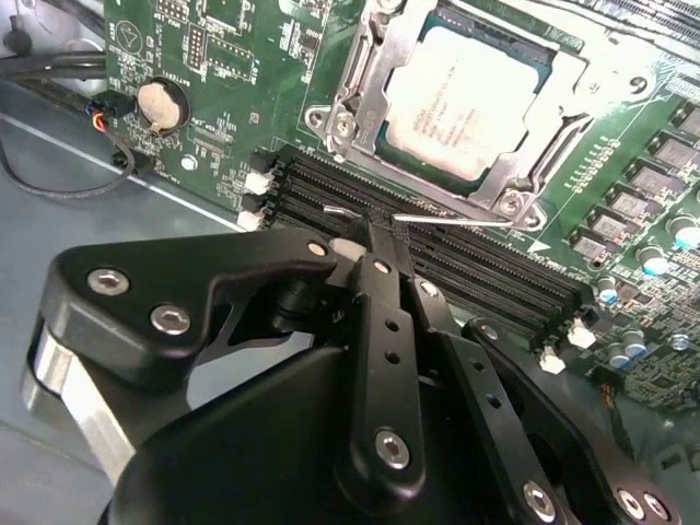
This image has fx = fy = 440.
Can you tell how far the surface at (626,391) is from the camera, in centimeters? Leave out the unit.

20.6

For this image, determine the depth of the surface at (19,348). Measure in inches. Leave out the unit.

5.4

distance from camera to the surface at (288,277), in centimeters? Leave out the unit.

10.1

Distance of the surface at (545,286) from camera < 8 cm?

No.

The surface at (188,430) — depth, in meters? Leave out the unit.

0.059

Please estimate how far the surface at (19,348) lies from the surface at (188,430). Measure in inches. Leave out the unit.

4.6

